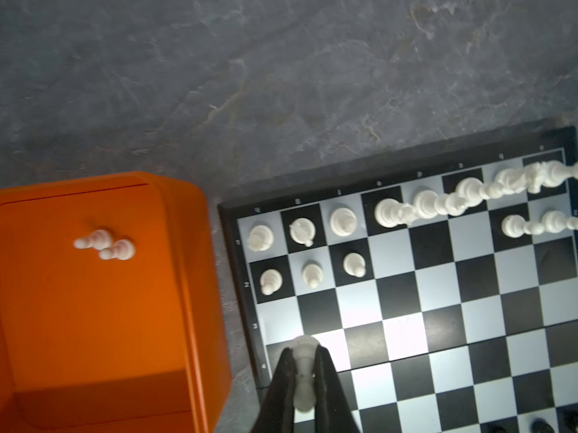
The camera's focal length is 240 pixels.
what's the real distance point (497, 116) to the board near (433, 269)
Reply in plain English.
About 130 mm apart.
Can you estimate how far point (475, 167) is from point (63, 132)? Reply in plain English.
It comes to 328 mm.
How far into the scene is point (497, 116), counting from the camera? Reply in plain English.
187 mm.
What's the as-the-crow-flies distance from point (509, 175) to point (52, 173)? Reply in plain English.
I get 355 mm.
Work out how far the board near (433, 269) is from the camera's viewpoint. Reply in plain English.
The depth is 179 mm.
What distance is point (509, 175) from the camera at? Reply in plain English.
The depth is 163 mm.
